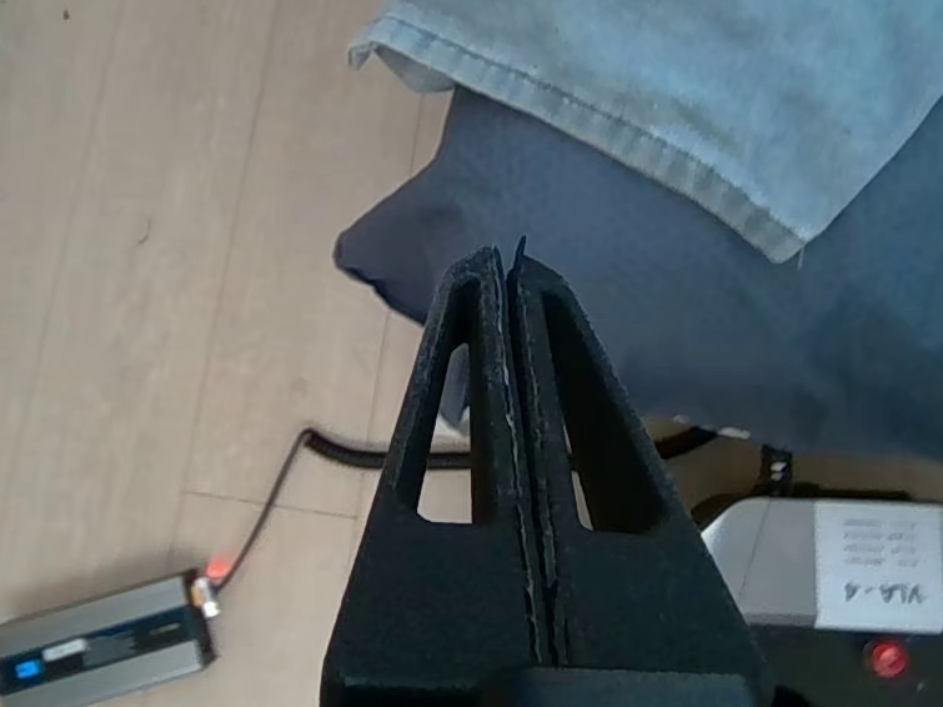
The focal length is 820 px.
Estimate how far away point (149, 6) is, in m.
1.216
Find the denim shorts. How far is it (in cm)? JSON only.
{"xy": [718, 19], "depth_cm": 35.2}
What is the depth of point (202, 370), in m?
1.075
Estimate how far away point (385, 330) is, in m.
1.053
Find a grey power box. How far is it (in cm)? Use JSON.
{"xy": [100, 642], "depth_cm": 92.6}
